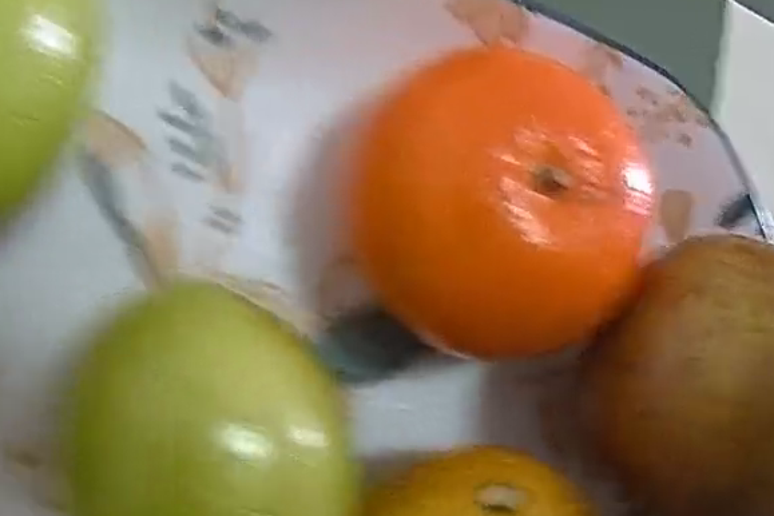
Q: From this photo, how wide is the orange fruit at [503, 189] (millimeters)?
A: 60 millimetres
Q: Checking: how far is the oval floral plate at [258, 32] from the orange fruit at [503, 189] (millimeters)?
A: 70 millimetres
